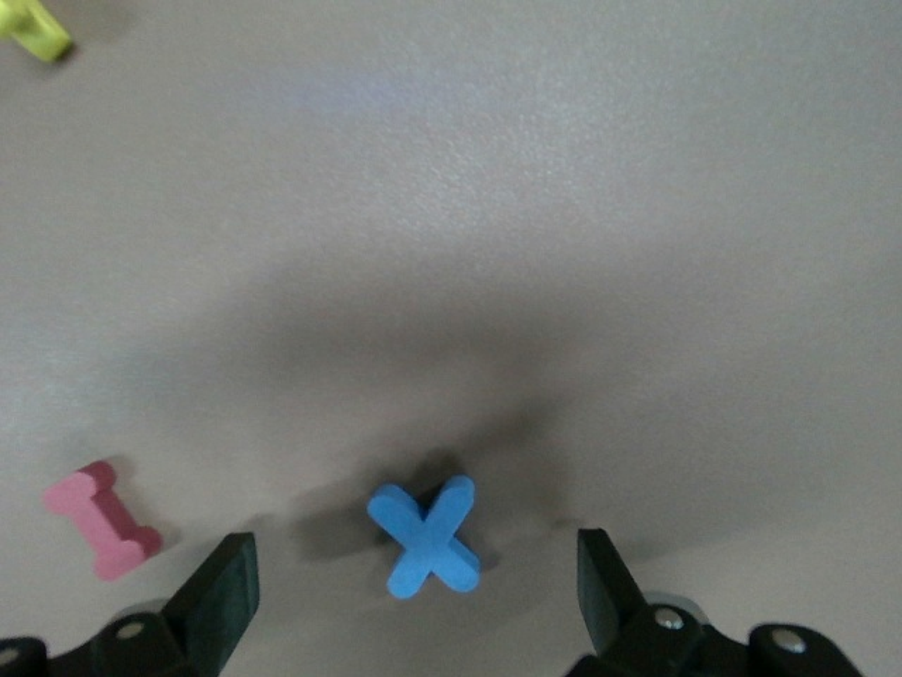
Operator: In gripper terms, how much left/right and up/down until the tool tip points at the pink letter @ [100, 518]?
Robot: Left 87mm, up 12mm.
Operator: Operator check: the yellow letter @ [31, 28] left or right of TCP?
Robot: Left.
Operator: How far does the blue letter @ [424, 536] sit to either side of the jaws?
Robot: Right 3mm.
